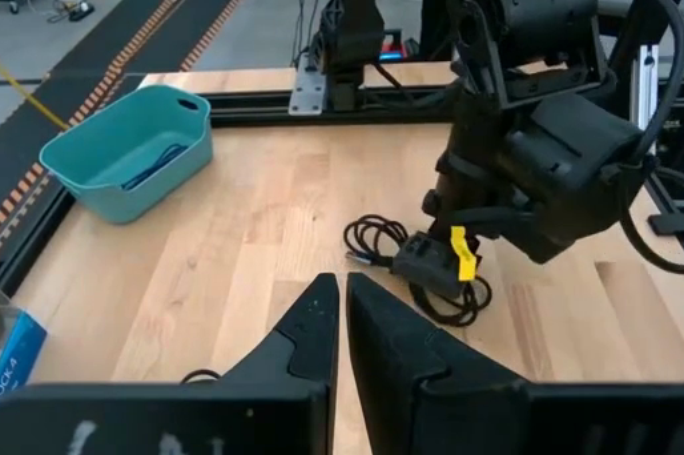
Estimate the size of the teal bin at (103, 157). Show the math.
Physical size ≈ 21.1 cm
Edge pixels: (73, 195), (199, 97)
Size in pixels = √((199 - 73)² + (195 - 97)²) = 160 px
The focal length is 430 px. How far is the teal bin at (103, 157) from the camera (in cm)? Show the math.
Depth = focal length · physical size / size in pixels = 430 · 21.1 / 160 = 56.7 cm
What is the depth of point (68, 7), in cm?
345.5
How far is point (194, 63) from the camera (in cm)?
264.7
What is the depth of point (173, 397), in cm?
3.5
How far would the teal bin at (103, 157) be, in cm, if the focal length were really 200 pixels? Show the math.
Depth = focal length · physical size / size in pixels = 200 · 21.1 / 160 = 26.4 cm
